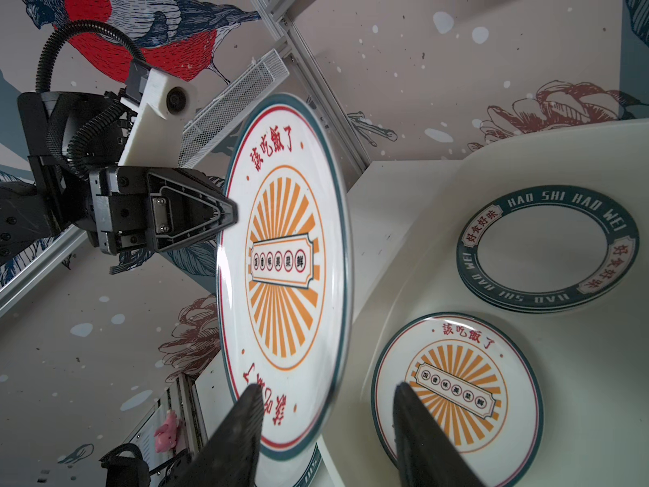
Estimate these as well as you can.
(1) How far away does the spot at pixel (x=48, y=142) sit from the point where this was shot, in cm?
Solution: Roughly 24.6 centimeters.
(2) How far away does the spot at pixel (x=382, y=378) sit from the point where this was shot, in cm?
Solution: Roughly 36.4 centimeters.
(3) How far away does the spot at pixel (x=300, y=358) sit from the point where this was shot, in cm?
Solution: Roughly 13.6 centimeters.
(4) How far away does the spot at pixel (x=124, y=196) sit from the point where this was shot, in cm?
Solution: Roughly 22.0 centimeters.
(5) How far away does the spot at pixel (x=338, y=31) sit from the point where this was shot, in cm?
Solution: Roughly 56.7 centimeters.
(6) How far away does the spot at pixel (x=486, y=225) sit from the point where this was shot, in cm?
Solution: Roughly 40.8 centimeters.
